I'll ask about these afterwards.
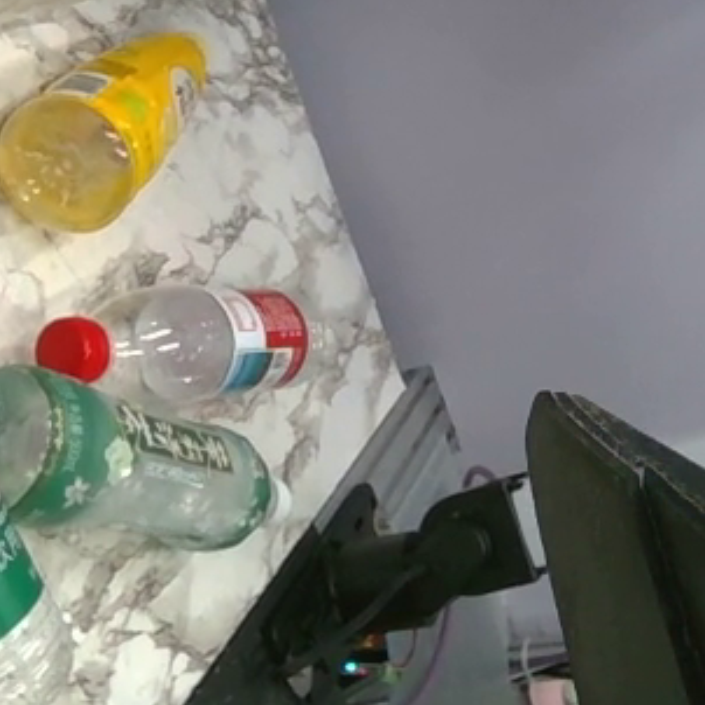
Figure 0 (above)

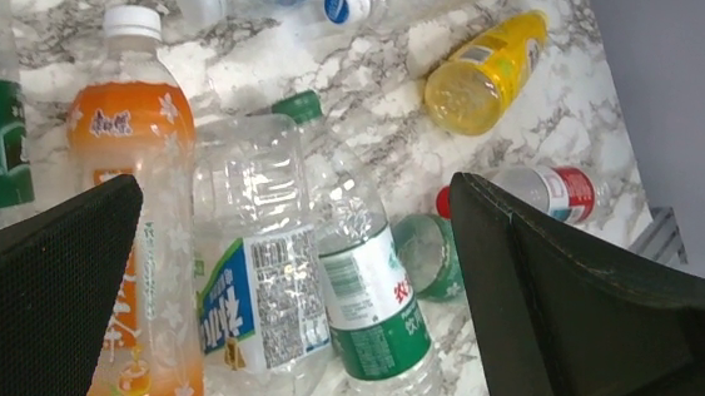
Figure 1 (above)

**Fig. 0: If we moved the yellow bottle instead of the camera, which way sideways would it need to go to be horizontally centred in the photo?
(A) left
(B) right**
B

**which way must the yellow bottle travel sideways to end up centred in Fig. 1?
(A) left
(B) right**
A

